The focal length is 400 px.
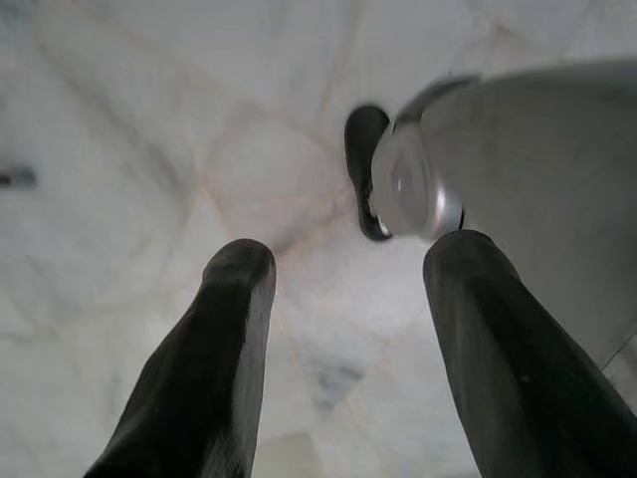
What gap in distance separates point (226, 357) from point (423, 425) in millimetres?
708

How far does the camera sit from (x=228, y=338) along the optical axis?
0.211 ft

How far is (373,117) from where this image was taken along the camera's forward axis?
1.784ft

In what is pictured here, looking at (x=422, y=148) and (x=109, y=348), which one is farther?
(x=109, y=348)

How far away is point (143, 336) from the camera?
0.658 meters

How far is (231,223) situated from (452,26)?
1.343 ft

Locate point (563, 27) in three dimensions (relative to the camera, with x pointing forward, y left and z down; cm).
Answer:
(52.7, -32.5, -28.4)

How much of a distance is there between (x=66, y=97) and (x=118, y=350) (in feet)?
1.317

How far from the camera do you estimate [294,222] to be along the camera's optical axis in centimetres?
59.9

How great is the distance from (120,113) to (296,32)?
0.885 feet

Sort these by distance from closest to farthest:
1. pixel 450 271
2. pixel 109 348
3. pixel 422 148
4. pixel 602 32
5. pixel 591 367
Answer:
pixel 591 367 → pixel 450 271 → pixel 422 148 → pixel 602 32 → pixel 109 348

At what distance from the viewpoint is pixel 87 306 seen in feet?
2.121

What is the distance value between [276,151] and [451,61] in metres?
0.269

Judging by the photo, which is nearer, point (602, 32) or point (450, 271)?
point (450, 271)

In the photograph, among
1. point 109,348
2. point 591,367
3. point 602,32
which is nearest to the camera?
point 591,367

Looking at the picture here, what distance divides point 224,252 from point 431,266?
5.0 cm

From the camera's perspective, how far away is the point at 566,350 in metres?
0.063

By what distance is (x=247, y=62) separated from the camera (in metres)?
0.541

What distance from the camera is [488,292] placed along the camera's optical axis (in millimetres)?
73

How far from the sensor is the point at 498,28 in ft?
1.733

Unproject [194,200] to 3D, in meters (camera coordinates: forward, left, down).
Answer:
(0.594, 0.185, -0.060)

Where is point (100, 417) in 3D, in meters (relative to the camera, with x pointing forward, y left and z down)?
(0.716, 0.395, 0.318)

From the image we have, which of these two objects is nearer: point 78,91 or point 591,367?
point 591,367
